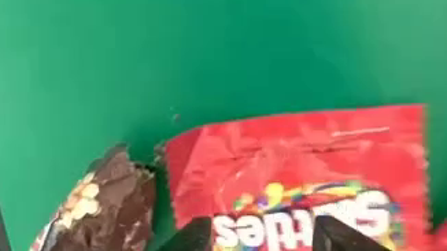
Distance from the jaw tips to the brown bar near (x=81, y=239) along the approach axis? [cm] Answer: 2.4 centimetres
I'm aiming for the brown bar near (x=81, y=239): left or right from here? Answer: Left
